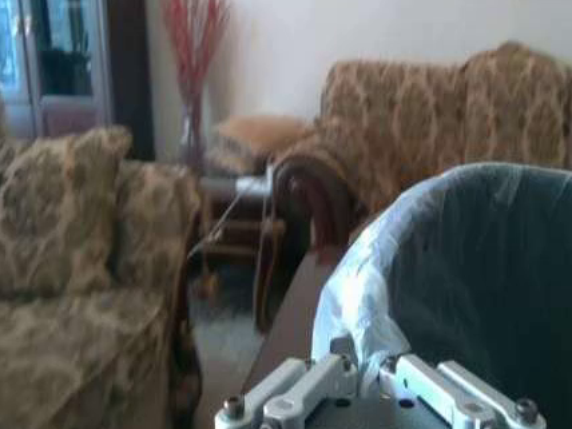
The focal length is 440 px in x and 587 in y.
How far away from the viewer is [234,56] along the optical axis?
2765 mm

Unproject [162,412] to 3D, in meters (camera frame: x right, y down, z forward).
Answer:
(-0.361, 0.440, 1.358)

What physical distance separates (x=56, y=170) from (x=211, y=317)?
1052mm

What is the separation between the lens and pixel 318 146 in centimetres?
192.9

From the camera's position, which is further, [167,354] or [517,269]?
[167,354]

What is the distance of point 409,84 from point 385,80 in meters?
0.13

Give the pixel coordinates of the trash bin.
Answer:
[551,321]

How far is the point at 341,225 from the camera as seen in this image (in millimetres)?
1834

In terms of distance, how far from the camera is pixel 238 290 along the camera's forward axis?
2440mm

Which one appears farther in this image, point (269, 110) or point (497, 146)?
point (269, 110)

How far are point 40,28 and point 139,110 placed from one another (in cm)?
59.5

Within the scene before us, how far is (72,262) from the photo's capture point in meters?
1.29

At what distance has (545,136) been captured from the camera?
208.8 cm

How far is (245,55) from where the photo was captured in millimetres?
2749

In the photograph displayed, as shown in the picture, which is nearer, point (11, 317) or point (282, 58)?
point (11, 317)

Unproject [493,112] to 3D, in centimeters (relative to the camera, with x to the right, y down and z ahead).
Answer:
(109.1, -40.2, 215.7)

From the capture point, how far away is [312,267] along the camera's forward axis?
1264mm

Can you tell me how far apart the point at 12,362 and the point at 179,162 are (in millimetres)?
1819
